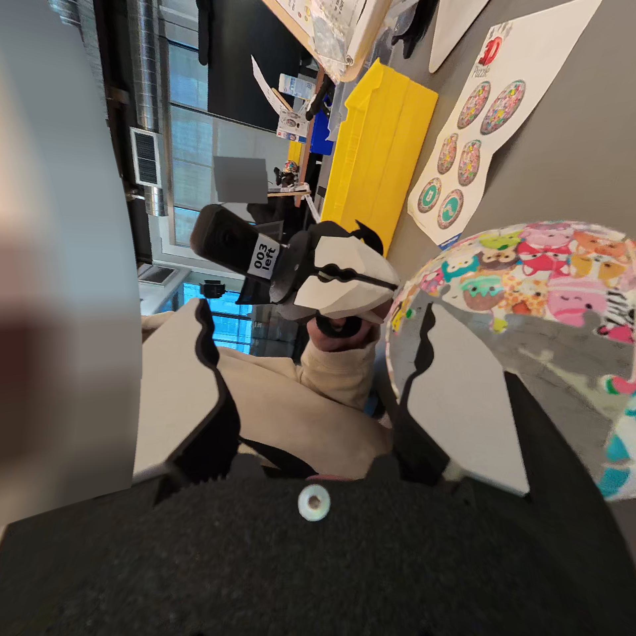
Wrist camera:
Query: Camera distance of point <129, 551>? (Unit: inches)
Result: 1.7 inches
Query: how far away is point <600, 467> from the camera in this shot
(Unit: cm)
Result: 8.4 centimetres
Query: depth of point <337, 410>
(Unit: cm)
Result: 39.1 centimetres
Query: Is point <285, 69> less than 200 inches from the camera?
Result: yes
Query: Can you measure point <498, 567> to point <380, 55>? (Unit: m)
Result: 0.910 metres
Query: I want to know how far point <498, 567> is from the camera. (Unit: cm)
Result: 4.2 centimetres
